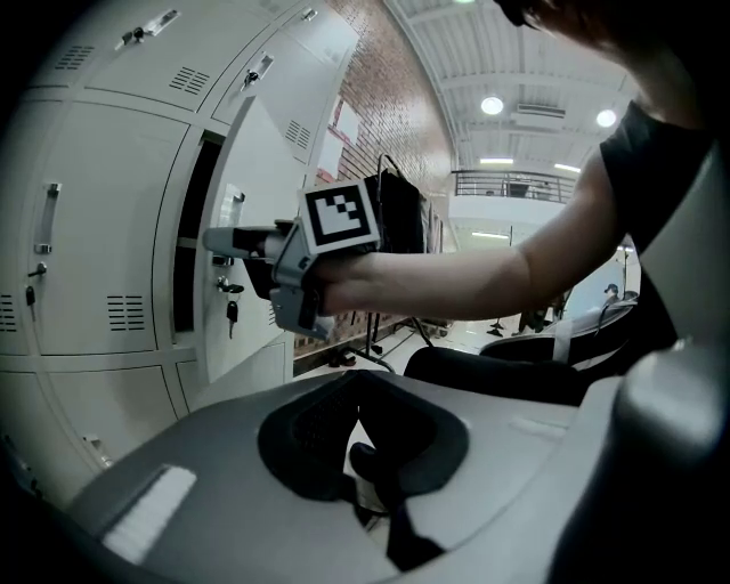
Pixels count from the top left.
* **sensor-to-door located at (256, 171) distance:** 0.208 meters.
